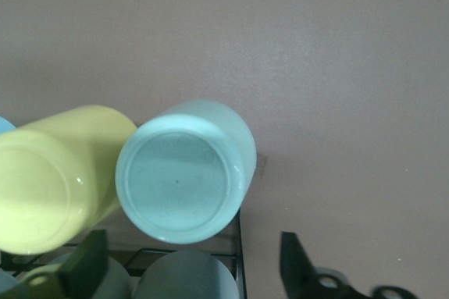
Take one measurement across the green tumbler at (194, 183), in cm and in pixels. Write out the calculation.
Physical span ≈ 5.5 cm
Opposite edges: (158, 117), (220, 231)
Span in the image = √((220 - 158)² + (231 - 117)²) = 130 px
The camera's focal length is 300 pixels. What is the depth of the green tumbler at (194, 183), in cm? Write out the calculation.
Distance = focal length · physical span / span in the image = 300 · 5.5 / 130 = 12.7 cm
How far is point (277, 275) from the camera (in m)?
0.296
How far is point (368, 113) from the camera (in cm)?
28.6
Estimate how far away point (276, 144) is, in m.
0.290
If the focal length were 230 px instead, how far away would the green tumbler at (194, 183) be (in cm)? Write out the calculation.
Distance = focal length · physical span / span in the image = 230 · 5.5 / 130 = 9.7 cm
